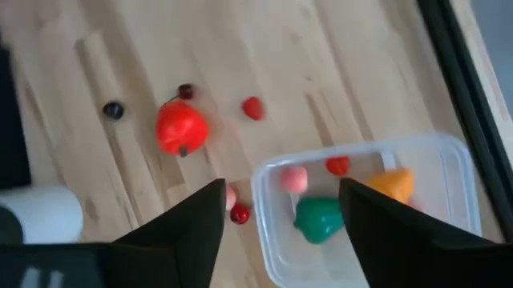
which direction should the robot hand go, and how much, to face the red cherry at pixel (x=239, y=212) straight on
Roughly is fine. Write numbers in words.
Answer:
Left by four centimetres, down by thirteen centimetres.
How far must the jaws travel forward to reach the level of the pink fruit at pixel (x=294, y=176)? Roughly is fine. Write numbers in words.
Answer:
Fifteen centimetres.
Within 4.3 centimetres, is the end effector aimed at the pink fruit at pixel (x=294, y=176)? Answer yes or no.
Answer:
No.
Say the depth of the red cherry at pixel (x=239, y=212). Roughly is fine. Write numbers in words.
Answer:
Thirty-one centimetres.
